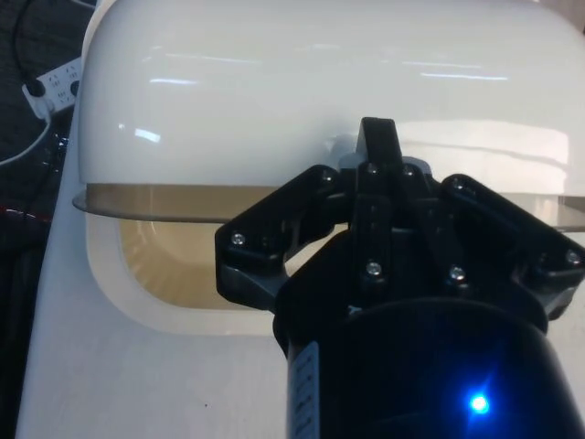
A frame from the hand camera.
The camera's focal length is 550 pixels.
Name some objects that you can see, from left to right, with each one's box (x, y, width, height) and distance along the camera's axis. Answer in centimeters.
white power cable: [0, 103, 52, 63]; 125.7 cm
white power strip: [22, 58, 59, 61]; 125.1 cm

